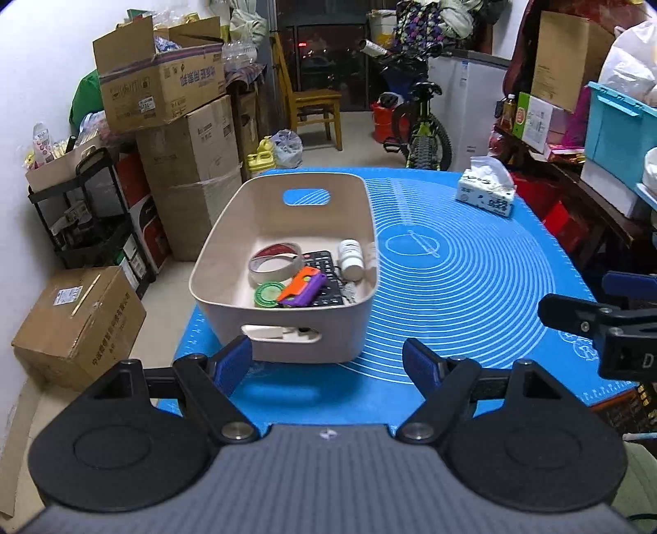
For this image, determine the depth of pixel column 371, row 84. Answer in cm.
I'd say 286.5 centimeters.

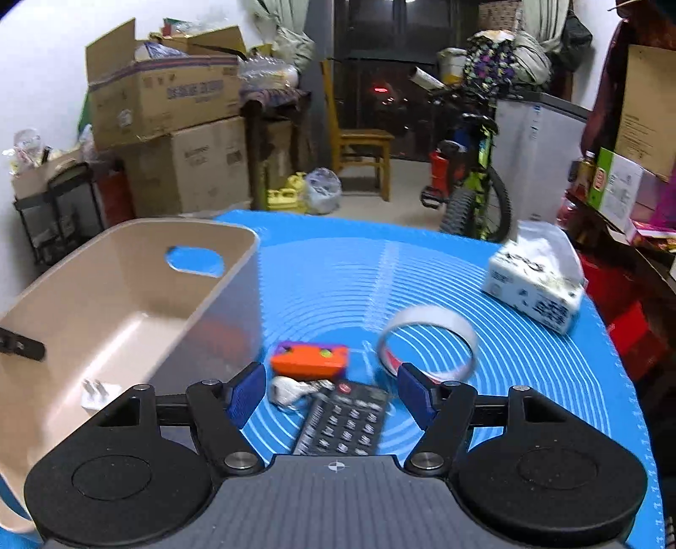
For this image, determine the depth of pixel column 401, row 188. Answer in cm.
I'd say 220.6 centimeters.

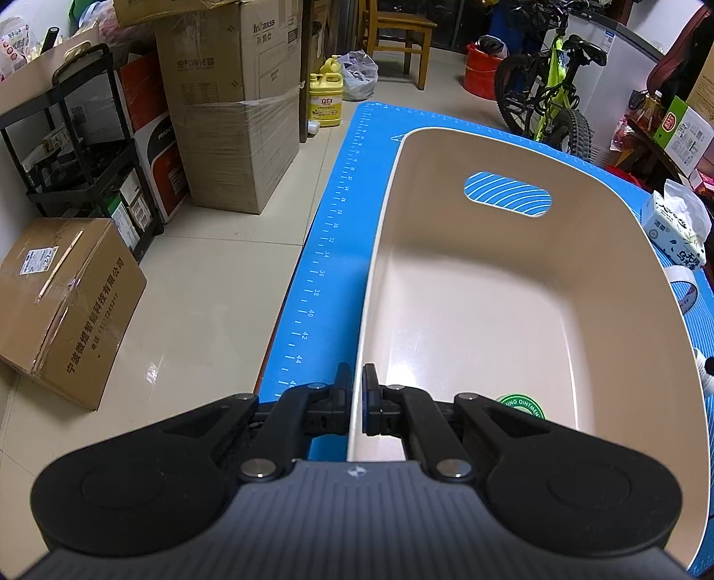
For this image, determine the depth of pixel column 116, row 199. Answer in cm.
I'd say 64.9 centimeters.

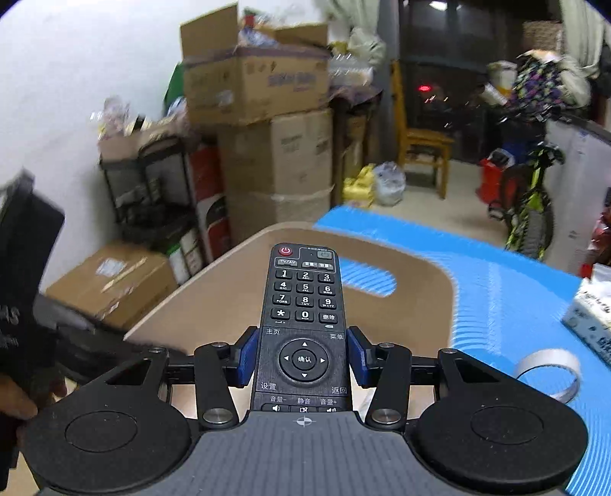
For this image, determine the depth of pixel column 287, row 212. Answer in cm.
I'd say 98.2 centimeters.

